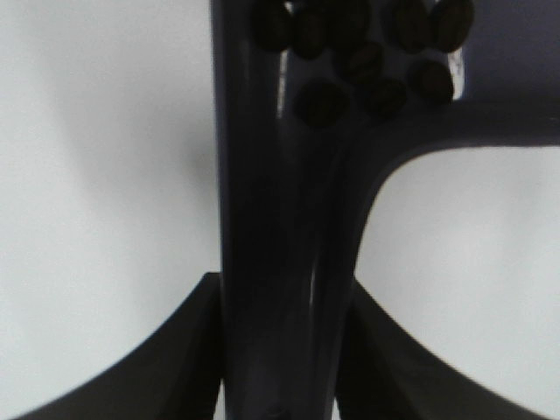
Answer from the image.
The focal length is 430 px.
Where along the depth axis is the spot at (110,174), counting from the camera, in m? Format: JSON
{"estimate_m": 0.160}
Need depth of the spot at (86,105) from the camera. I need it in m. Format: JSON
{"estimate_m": 0.148}
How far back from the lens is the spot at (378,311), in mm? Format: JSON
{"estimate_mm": 95}
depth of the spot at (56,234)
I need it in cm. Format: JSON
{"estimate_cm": 17.1}
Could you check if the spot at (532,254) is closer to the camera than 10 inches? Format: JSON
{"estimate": true}
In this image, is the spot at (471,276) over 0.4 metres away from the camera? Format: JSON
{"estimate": false}
